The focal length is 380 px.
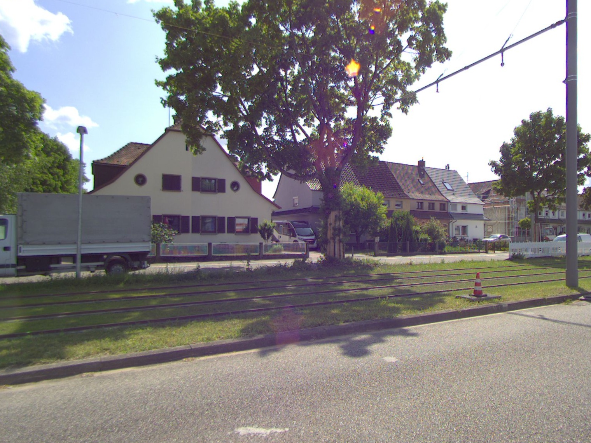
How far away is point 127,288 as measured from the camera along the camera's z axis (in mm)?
10725

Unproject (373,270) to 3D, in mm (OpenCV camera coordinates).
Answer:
(3133, 1878, 15037)

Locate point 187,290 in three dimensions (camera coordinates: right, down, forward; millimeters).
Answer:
(-2794, 1741, 10230)

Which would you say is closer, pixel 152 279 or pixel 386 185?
pixel 152 279

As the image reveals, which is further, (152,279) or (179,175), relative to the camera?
(179,175)

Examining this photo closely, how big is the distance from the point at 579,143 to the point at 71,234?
2955 cm

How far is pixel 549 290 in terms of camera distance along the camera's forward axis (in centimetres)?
899

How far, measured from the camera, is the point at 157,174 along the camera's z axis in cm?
2744

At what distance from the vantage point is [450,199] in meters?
46.4

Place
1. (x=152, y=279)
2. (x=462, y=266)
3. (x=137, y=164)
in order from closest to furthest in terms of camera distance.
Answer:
(x=152, y=279) → (x=462, y=266) → (x=137, y=164)

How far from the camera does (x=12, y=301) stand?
8800mm

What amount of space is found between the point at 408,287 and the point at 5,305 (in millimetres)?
9414

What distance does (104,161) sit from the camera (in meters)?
27.4

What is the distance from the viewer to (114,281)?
1171 cm

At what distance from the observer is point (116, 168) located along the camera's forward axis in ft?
91.1

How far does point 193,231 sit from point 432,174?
3391cm

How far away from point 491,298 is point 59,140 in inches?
1799

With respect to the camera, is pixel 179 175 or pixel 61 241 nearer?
pixel 61 241

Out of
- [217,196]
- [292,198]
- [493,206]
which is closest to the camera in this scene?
[217,196]

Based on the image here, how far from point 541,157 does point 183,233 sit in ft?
85.8

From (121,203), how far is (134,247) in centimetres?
153

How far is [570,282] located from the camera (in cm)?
1021

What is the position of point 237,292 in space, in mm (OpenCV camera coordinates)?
(-1451, 1753, 9865)
